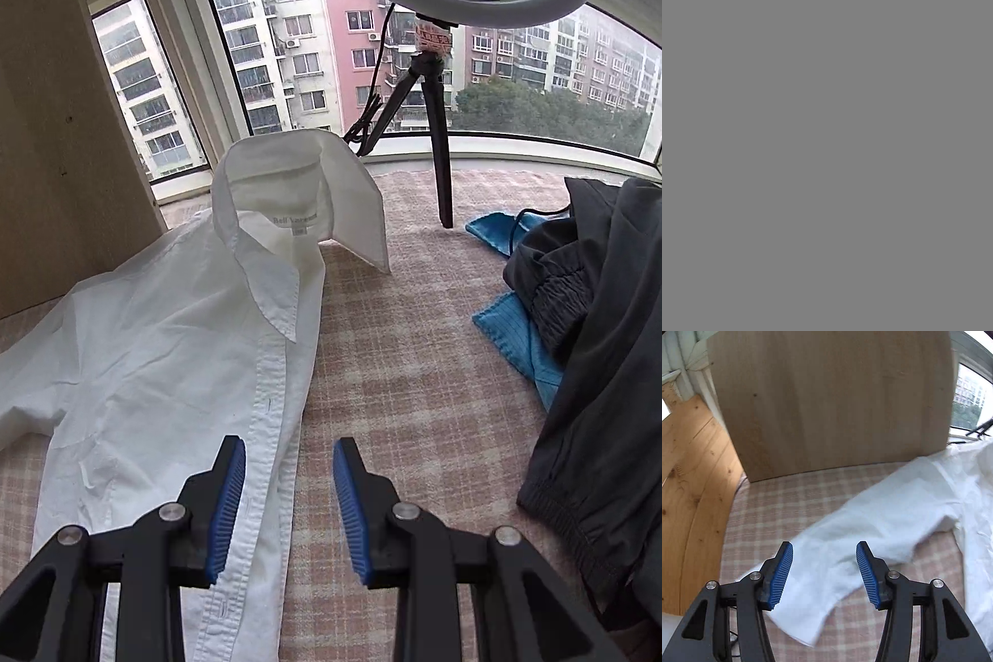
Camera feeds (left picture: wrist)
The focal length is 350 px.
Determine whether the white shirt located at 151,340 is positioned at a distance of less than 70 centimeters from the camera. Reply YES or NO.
YES
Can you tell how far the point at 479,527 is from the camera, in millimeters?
195 millimeters
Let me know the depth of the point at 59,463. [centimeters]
22.0 centimeters
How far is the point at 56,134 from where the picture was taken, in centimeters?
22.1 centimeters
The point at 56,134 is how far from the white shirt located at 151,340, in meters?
0.241 meters
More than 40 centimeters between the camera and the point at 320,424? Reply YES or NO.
NO
